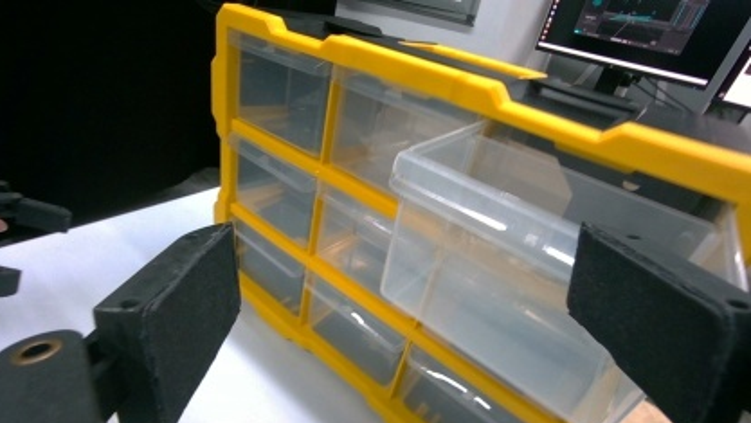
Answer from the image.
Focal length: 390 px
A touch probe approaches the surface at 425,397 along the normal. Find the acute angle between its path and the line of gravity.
approx. 89 degrees

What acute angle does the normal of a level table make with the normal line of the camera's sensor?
approx. 61 degrees

